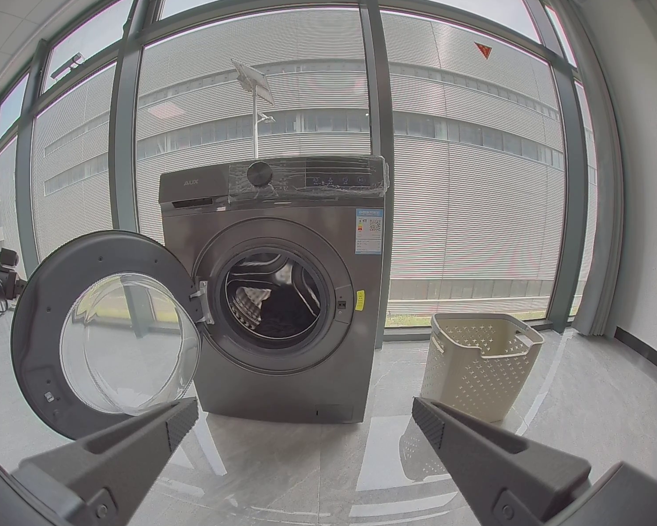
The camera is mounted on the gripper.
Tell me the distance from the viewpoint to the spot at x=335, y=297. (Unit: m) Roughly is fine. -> Looks like 0.59 m.
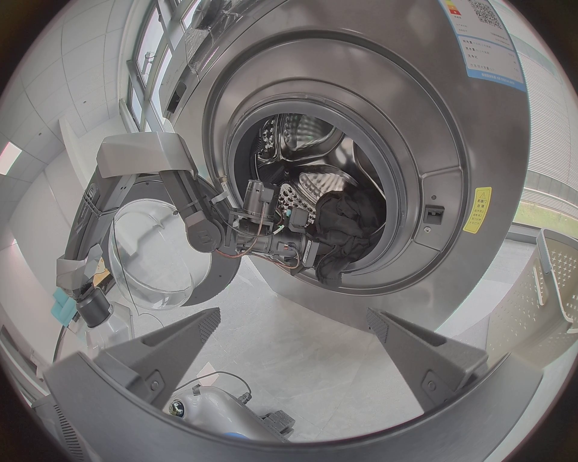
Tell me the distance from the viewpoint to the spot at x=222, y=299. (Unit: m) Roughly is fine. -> Looks like 0.76 m.
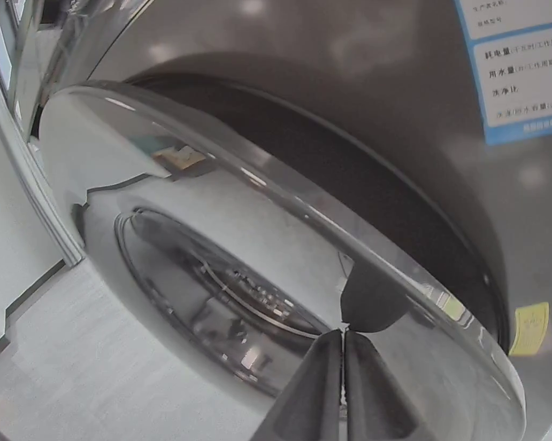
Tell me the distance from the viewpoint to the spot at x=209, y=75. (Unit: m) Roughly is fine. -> Looks like 0.12 m.
